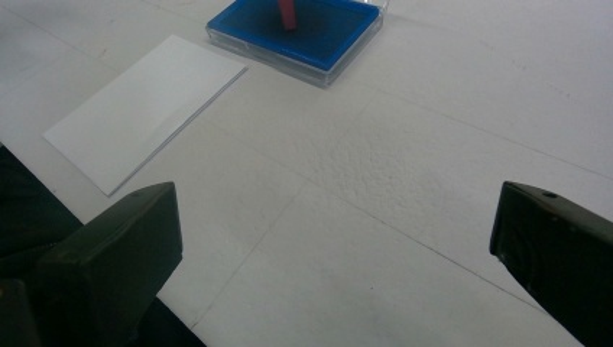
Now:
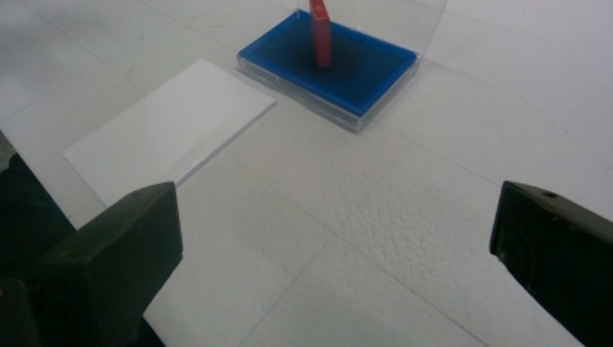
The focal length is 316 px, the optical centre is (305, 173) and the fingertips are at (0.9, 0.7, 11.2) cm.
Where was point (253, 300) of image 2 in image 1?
[234, 245]
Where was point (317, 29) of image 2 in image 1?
out of view
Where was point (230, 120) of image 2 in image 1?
[203, 88]
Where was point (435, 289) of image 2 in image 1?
[405, 218]
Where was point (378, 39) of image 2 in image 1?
out of view
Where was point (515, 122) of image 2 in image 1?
[477, 63]
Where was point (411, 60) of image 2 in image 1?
[374, 14]
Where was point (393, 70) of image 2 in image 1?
[357, 25]
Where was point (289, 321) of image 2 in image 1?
[269, 260]
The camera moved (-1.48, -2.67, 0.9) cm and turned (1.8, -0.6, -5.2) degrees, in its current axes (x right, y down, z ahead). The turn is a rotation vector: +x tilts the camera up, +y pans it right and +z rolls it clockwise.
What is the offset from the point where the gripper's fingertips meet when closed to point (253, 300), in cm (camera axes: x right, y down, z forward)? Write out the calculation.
Same point in image 1: (234, 245)
Lens distortion: small
Without the rotation = (234, 245) rotated by (-1.8, 0.6, 5.2) degrees = (230, 249)
Shift in y = 249 − 300 = -51 px
Pixels from centre = 249 − 173 = 76 px
Depth = (focal length × move down − pixels from centre × move ahead) ÷ shift = (316 × (-2.67) − 76 × 0.9) ÷ (-51) = (-843.72 − 68.4) ÷ (-51) = -912.12 ÷ (-51) = 17.9 cm
Right of the camera = (x − centre x) × depth ÷ focal length = (253 − 305) × 17.9 ÷ 316 = -2.9 cm
Down from the camera = (y − centre y) × depth ÷ focal length = (300 − 173) × 17.9 ÷ 316 = 7.2 cm
Offset = (right, down, depth) − fingertips = (-2.9, 7.2, 17.9) − (0.9, 0.7, 11.2) = (-3.8, 6.5, 6.7) cm
Would closing now pinch that exact spot? no
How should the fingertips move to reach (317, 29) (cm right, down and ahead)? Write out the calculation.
Same point in image 1: out of view, so can't triangulate
Depth by eye ≈ 23.1 cm
Right of the camera = (x − centre x) × depth ÷ focal length = (317 − 305) × 23.1 ÷ 316 = 0.9 cm
Down from the camera = (y − centre y) × depth ÷ focal length = (29 − 173) × 23.1 ÷ 316 = -10.5 cm
Offset = (right, down, depth) − fingertips = (0.9, -10.5, 23.1) − (0.9, 0.7, 11.2) = (0.0, -11.2, 11.9) cm
Would closing now pinch that exact spot? no
